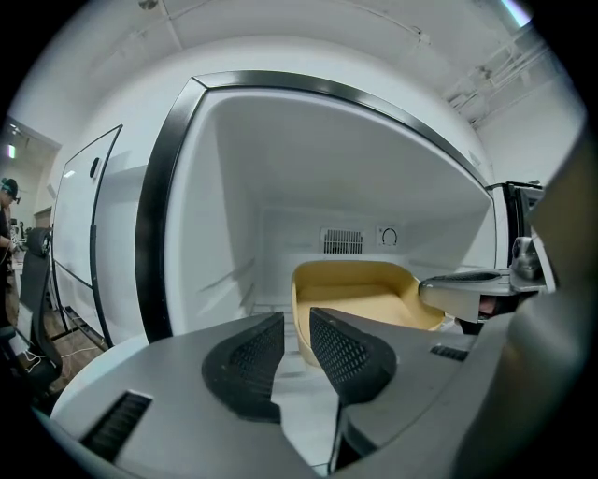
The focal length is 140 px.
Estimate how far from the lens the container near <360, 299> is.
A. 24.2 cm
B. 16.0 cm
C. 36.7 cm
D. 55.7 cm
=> B
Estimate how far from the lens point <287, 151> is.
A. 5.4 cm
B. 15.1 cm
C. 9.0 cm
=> C
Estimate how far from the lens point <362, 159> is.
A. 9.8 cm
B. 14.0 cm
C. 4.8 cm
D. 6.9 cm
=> A
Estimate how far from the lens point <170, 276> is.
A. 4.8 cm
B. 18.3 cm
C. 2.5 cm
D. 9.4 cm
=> A
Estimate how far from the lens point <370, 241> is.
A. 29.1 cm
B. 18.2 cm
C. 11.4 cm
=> A
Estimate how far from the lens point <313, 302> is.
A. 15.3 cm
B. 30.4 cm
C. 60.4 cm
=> A
